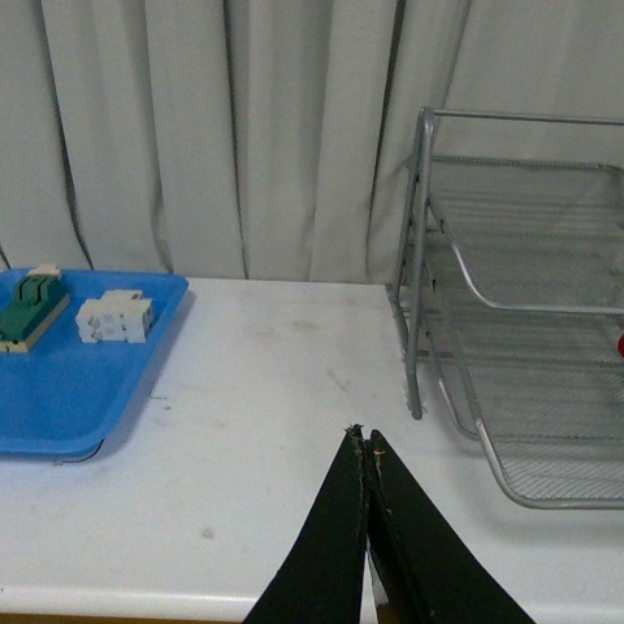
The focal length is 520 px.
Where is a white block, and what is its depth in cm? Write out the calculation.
Location: (116, 319)
Edge pixels: (77, 315), (154, 317)
Size in pixels = √((154 - 77)² + (317 - 315)²) = 77 px
Real size ≈ 8.4 cm
Depth = focal length × real size / size in pixels = 520 × 8.4 / 77 = 56.7 cm
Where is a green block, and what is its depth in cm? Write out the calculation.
Location: (27, 313)
Edge pixels: (11, 299), (47, 329)
Size in pixels = √((47 - 11)² + (329 - 299)²) = 47 px
Real size ≈ 5.7 cm
Depth = focal length × real size / size in pixels = 520 × 5.7 / 47 = 63.1 cm
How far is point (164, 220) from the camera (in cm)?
69.0
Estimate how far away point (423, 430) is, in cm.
48.4
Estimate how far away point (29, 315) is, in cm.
58.7
